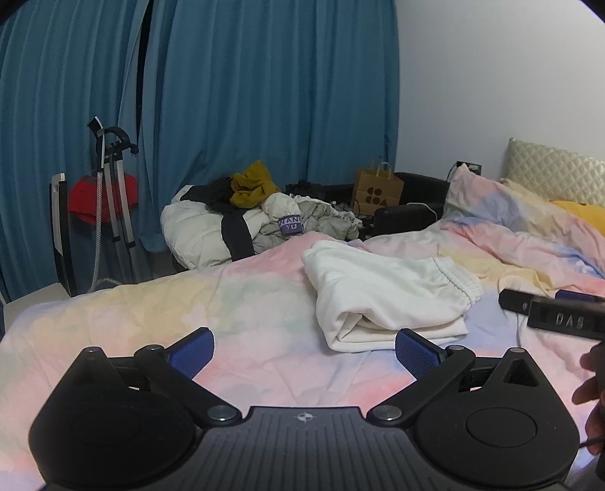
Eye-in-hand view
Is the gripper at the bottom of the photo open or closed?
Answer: The gripper is open.
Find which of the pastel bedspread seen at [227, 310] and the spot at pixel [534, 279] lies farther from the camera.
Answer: The spot at pixel [534, 279]
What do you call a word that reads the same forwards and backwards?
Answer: A palindrome
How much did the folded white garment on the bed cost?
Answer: Can't tell from the photo
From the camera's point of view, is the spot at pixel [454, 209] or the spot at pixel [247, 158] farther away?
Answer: The spot at pixel [247, 158]
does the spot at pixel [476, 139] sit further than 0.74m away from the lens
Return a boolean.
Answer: True
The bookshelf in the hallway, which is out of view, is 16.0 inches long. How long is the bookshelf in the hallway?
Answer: 16.0 inches
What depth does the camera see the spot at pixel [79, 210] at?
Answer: About 1.164m
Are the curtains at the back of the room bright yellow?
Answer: No, the curtains are blue.
